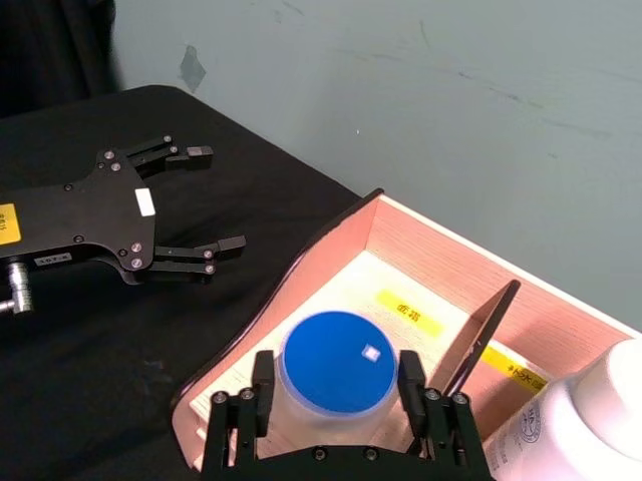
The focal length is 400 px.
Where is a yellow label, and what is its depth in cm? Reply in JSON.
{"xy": [386, 298], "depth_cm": 28.3}
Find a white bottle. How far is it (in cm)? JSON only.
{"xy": [578, 431], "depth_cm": 14.4}
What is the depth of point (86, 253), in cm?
23.2
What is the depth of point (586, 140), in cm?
32.4
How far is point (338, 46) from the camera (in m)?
0.438
